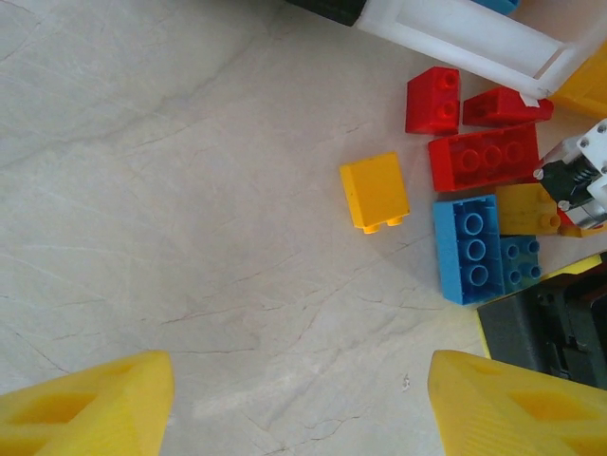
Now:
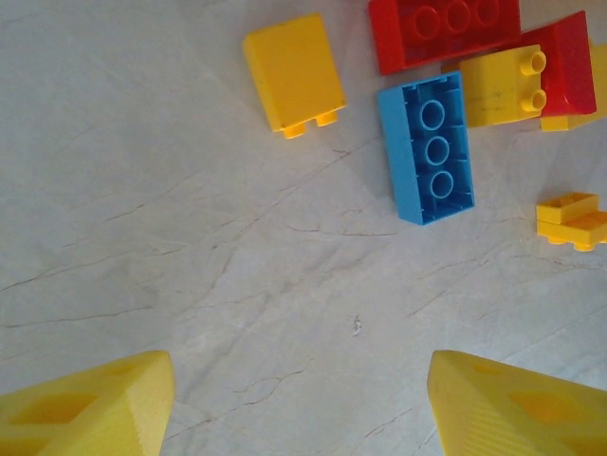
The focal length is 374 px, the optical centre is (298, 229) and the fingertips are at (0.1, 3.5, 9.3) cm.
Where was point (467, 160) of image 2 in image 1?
[499, 258]
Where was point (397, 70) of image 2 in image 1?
[448, 192]
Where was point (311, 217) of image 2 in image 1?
[377, 291]
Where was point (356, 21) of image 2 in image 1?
[417, 157]
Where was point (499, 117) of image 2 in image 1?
[524, 229]
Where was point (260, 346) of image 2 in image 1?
[329, 390]
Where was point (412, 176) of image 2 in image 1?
[456, 266]
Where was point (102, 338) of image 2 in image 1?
[217, 369]
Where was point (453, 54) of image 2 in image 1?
[490, 182]
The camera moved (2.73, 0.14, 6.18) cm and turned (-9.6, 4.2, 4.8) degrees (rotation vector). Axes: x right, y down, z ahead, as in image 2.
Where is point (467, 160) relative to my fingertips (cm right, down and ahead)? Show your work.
In image 1: (499, 258)
Lens distortion: small
Corrected for the turn = (499, 258) rotated by (9.6, -4.2, -4.8) degrees = (465, 180)
Disparity in y = 180 - 160 = 20 px
Pixels from centre = 180 - 229 = -49 px
Depth = (focal length * move down - pixels from centre * move ahead) / disparity = (374 * 0.14 - (-49) * 6.18) / 20 = (52.36 - (-302.82)) / 20 = 355.18 / 20 = 17.8 cm
Right of the camera = (x - centre x) * depth / focal length = (467 - 298) * 17.8 / 374 = 8.0 cm
Down from the camera = (y - centre y) * depth / focal length = (160 - 229) * 17.8 / 374 = -3.3 cm
Offset = (right, down, depth) - fingertips = (8.0, -3.3, 17.8) - (0.1, 3.5, 9.3) = (7.9, -6.8, 8.5) cm
If I closed now, would that point be between the fingertips? no
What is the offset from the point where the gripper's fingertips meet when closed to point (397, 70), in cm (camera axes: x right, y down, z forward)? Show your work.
In image 1: (448, 192)
Lens distortion: small
Corrected for the turn = (448, 192) rotated by (9.6, -4.2, -4.8) degrees = (415, 117)
Disparity in y = 117 - 70 = 47 px
Pixels from centre = 117 - 229 = -112 px
Depth = (focal length * move down - pixels from centre * move ahead) / disparity = (374 * 0.14 - (-112) * 6.18) / 47 = (52.36 - (-692.16)) / 47 = 744.52 / 47 = 15.8 cm
Right of the camera = (x - centre x) * depth / focal length = (397 - 298) * 15.8 / 374 = 4.2 cm
Down from the camera = (y - centre y) * depth / focal length = (70 - 229) * 15.8 / 374 = -6.7 cm
Offset = (right, down, depth) - fingertips = (4.2, -6.7, 15.8) - (0.1, 3.5, 9.3) = (4.1, -10.2, 6.5) cm
If I closed now, would that point be between the fingertips? no
